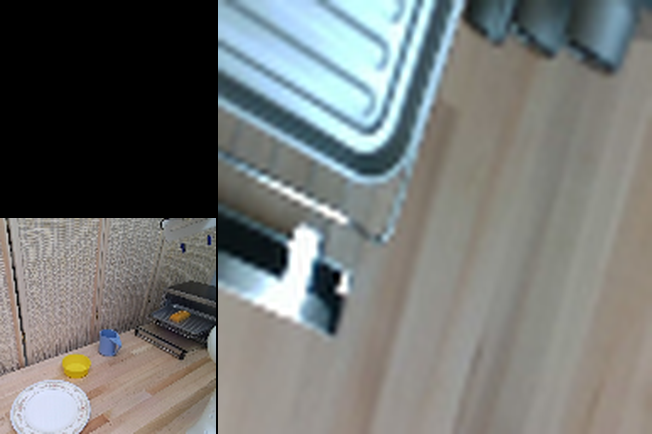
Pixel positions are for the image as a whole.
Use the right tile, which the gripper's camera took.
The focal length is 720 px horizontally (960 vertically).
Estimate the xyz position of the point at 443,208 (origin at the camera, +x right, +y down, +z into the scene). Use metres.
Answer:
(0.007, -0.005, 0.542)

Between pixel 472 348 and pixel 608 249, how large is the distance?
0.13 metres

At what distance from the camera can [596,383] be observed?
2.035ft

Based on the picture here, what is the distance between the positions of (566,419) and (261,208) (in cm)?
29.8

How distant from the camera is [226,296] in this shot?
48.8cm

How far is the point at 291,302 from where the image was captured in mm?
474

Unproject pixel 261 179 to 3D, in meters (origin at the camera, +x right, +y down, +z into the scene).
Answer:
(-0.108, -0.018, 0.453)

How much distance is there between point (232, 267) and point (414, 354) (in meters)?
0.16

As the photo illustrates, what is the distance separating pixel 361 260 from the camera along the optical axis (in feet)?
1.71

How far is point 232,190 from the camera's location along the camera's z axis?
1.497 ft

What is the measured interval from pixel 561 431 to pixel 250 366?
10.43 inches

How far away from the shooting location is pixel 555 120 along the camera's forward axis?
22.33 inches

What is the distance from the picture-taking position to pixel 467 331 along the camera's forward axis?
1.859 feet

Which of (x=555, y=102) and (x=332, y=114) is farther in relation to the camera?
(x=555, y=102)

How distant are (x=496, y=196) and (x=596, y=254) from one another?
0.335 ft

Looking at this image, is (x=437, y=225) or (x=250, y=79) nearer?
(x=250, y=79)

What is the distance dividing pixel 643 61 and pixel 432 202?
200 mm

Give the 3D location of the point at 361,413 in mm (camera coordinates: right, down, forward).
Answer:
(-54, 109, 543)

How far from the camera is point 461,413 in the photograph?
57.6 centimetres

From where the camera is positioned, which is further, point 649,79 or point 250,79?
point 649,79

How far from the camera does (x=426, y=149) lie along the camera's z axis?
0.53 meters
